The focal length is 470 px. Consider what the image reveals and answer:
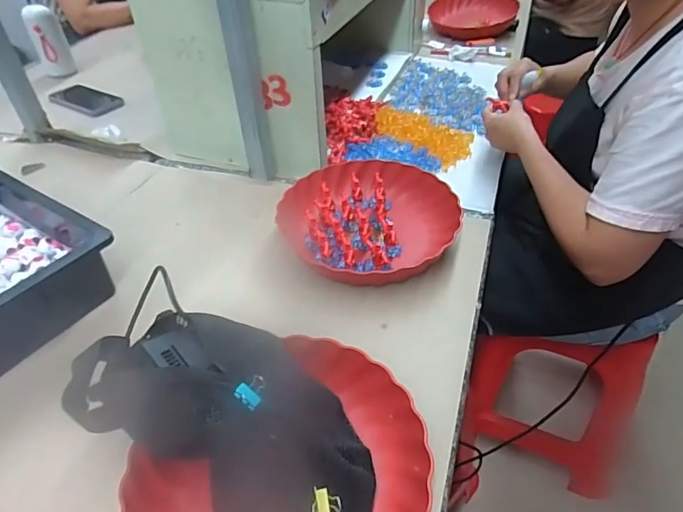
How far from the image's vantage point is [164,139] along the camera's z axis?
882mm

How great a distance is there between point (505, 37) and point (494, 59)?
9.13 inches

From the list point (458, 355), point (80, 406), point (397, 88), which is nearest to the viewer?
point (80, 406)

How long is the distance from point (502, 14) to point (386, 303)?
3.537 feet

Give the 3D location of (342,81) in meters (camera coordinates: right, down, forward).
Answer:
(0.004, -0.377, 1.019)

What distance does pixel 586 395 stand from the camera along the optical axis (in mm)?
990

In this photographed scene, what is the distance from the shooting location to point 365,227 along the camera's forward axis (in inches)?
24.66

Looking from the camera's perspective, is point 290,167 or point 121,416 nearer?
point 121,416

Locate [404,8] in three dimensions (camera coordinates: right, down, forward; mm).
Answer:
(145, -569, 1081)

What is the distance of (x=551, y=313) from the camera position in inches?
30.78

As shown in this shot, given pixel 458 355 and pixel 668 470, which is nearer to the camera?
pixel 458 355

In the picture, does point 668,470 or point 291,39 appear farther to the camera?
point 668,470

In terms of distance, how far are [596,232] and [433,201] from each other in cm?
21.8

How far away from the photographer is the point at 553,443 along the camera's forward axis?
108.3cm

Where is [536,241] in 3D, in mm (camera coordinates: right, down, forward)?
(329, -25, 784)

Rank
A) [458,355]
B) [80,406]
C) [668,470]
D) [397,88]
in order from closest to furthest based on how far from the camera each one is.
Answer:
[80,406] → [458,355] → [397,88] → [668,470]

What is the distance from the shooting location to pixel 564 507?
1.069 meters

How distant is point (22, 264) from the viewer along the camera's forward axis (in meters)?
0.605

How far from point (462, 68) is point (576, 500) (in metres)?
1.022

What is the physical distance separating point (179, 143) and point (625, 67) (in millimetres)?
706

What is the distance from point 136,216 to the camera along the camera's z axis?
2.367ft

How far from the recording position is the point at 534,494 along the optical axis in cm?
111.0

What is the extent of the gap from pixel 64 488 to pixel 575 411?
970 millimetres
